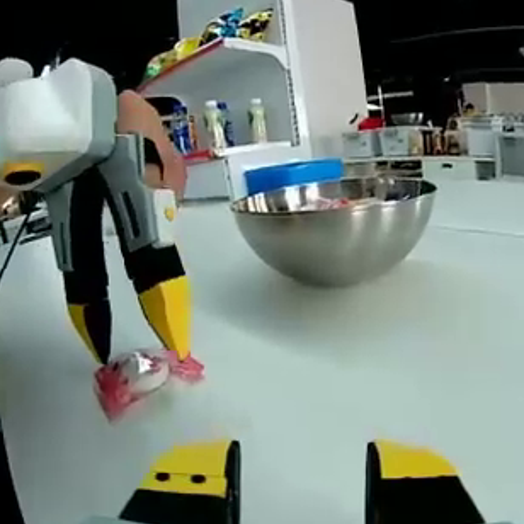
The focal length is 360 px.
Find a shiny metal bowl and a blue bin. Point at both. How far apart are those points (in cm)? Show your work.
Shiny metal bowl: at (317, 244), depth ≈ 27.6 cm
Blue bin: at (276, 176), depth ≈ 101.3 cm
Difference in the image plane ≈ 26.6 cm
Depth difference = 101.3 - 27.6 = 73.7 cm
Distance = sqrt(difference in the image plane^2 + depth difference^2) = sqrt(26.6^2 + 73.7^2) = 78.4 cm
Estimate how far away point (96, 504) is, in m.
0.126
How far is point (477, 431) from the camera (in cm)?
15.1
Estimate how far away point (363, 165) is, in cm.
293.6
